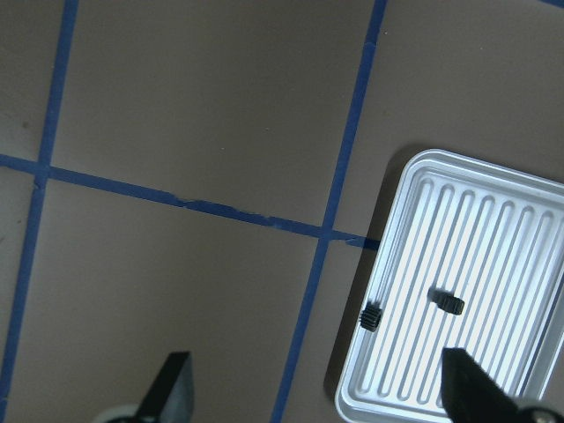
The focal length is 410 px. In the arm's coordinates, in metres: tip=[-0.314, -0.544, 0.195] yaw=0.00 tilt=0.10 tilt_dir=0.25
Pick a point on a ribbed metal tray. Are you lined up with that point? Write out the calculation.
Ribbed metal tray: at (474, 231)
Where the gripper would land: (276, 258)
Gap right in the image: about 0.178 m
Gap up in the image: about 0.018 m
Image right, in the arm's axes = (cos(yaw), sin(yaw)) = (cos(0.00), sin(0.00)) = (1.000, 0.000)
Image up, in the arm's axes = (-sin(yaw), cos(yaw)) = (0.000, 1.000)
Move = gap right * image right + gap up * image up = 0.178 * (1.000, 0.000) + 0.018 * (0.000, 1.000) = (0.178, 0.018) m
New position = tip + move = (-0.314, -0.544) + (0.178, 0.018) = (-0.136, -0.526) m
Length of the move = sqrt(0.178^2 + 0.018^2) = 0.179 m
Lined up (within 0.02 m)? 0.179 >= 0.02, so no
